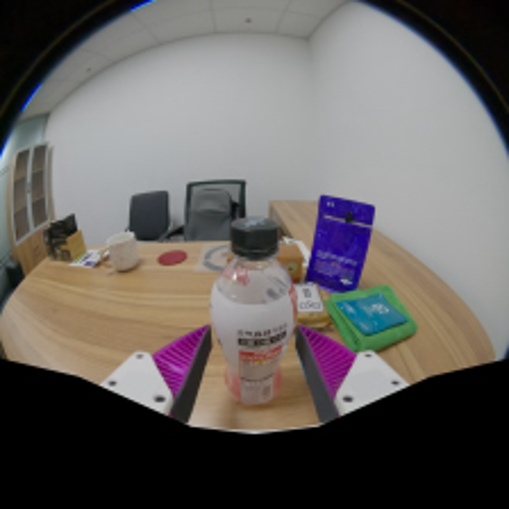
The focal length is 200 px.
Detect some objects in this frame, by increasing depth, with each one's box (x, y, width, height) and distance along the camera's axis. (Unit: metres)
plastic bottle: [211, 218, 87, 186], 0.120 m
green cloth: [325, 284, 93, 68], 0.278 m
teal packet: [336, 293, 71, 43], 0.281 m
yellow snack package: [295, 282, 37, 47], 0.299 m
purple pouch: [307, 195, 68, 98], 0.371 m
brown cardboard box: [227, 243, 77, 39], 0.387 m
white mug: [107, 232, 32, 38], 0.437 m
red coaster: [157, 250, 29, 16], 0.542 m
black office chair: [170, 180, 75, 61], 1.176 m
black office chair: [127, 191, 43, 50], 1.395 m

